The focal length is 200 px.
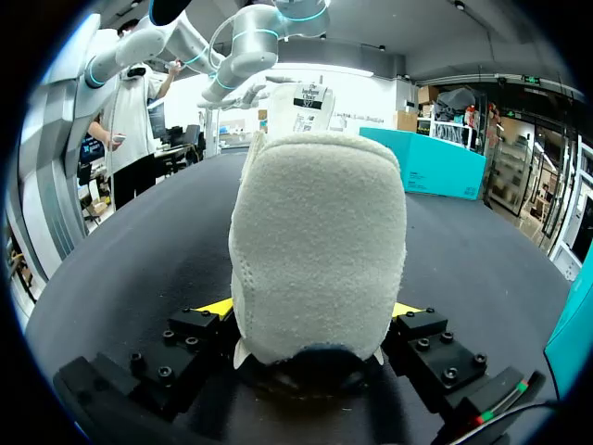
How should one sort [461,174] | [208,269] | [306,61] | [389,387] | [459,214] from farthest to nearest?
[306,61] > [461,174] > [459,214] > [208,269] > [389,387]

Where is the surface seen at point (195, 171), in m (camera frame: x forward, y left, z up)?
(0.545, 0.378, 0.190)

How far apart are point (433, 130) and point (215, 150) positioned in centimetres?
387.4

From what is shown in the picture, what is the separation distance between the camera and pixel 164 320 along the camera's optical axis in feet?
0.355

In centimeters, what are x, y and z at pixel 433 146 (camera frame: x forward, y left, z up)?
(35.1, -28.3, 18.6)

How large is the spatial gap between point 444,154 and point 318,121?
1.229 feet

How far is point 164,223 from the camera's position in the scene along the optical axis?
23.8 centimetres

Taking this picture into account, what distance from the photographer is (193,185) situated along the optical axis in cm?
39.9

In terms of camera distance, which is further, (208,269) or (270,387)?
(208,269)

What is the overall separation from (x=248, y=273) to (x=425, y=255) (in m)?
0.213

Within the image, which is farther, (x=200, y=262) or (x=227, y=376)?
(x=200, y=262)

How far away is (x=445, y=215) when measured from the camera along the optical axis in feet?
1.014

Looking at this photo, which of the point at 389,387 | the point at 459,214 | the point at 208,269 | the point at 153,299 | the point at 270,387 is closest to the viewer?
the point at 270,387

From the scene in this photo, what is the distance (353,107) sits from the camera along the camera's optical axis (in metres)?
3.912

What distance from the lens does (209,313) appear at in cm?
7.6

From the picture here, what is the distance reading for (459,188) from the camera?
408 millimetres

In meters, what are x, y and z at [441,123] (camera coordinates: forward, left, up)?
(2.667, -2.503, 1.981)

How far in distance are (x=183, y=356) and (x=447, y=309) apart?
0.190 meters

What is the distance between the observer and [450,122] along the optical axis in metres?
2.387

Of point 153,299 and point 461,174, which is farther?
point 461,174

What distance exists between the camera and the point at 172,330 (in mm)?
62

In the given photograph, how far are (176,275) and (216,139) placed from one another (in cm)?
221.7

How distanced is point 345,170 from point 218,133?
7.648 feet
